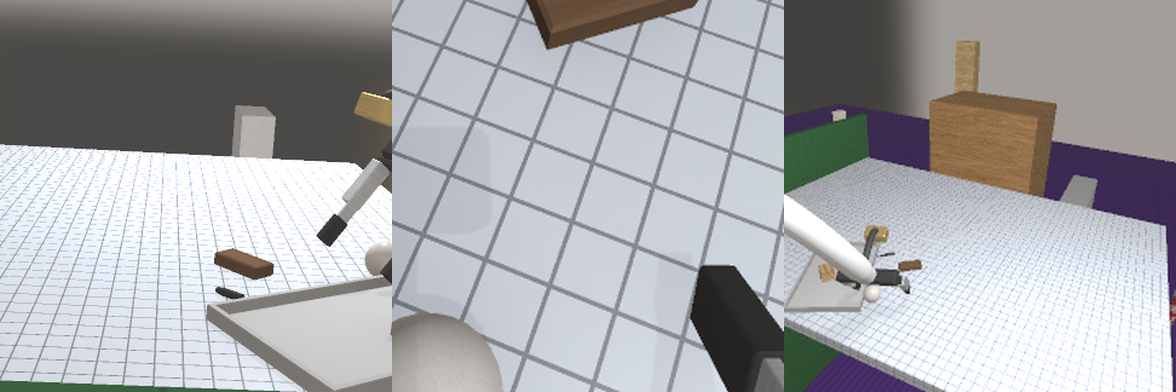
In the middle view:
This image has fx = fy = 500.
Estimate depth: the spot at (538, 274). 15.7 cm
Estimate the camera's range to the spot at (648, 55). 18.3 cm
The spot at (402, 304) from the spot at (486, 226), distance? 3.4 cm
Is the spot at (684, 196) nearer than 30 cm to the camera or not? yes
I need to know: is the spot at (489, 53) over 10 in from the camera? no
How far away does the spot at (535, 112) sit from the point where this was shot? 16.9 cm
